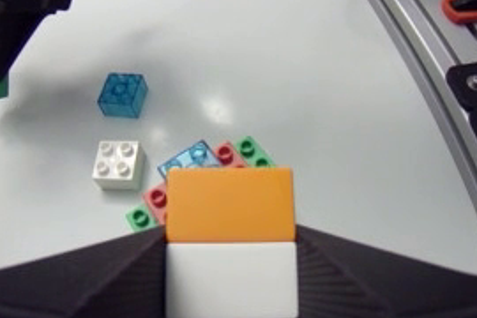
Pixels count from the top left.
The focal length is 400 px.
- If the robot turned its wrist camera as little as possible so that the white square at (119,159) just slipped out of view, would it turn left or right?
- Right
- Suppose the white square and the orange brick at (234,202) switched positions. On which side of the orange brick at (234,202) would the white square then be, left or right?
- Right
